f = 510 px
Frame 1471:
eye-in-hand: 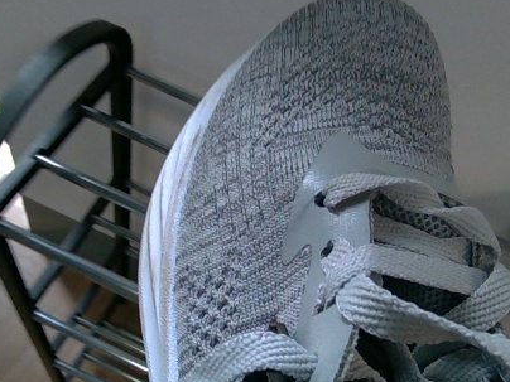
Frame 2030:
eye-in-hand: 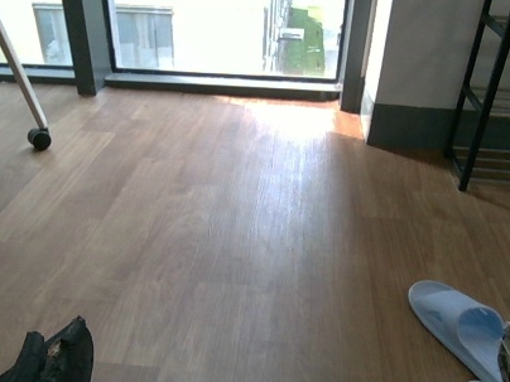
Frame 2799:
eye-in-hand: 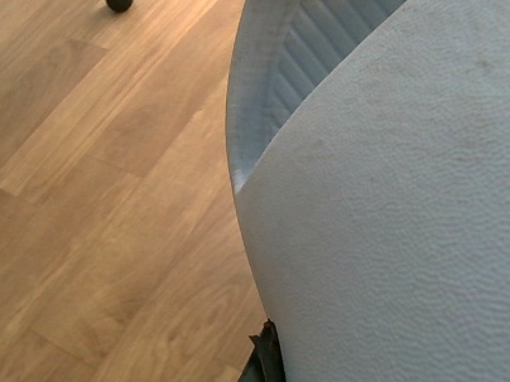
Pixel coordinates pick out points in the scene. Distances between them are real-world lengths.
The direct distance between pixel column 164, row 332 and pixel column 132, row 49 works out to twenty-two inches.
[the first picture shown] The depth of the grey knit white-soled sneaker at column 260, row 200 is five inches.
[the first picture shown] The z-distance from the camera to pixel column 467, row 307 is four inches.
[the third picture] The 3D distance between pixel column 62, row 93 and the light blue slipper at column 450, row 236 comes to thirty-six inches.
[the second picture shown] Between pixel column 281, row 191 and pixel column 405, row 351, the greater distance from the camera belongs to pixel column 281, row 191.
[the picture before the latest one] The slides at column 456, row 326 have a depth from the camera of thirty inches.
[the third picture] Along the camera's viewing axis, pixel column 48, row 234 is twenty-eight inches out.
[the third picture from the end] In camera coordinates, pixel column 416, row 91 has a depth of six inches.
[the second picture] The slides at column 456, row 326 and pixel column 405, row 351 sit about three inches from each other.
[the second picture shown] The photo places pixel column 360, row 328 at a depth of thirty-one inches.
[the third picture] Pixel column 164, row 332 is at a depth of twenty-three inches.
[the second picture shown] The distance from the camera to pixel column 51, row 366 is three inches.
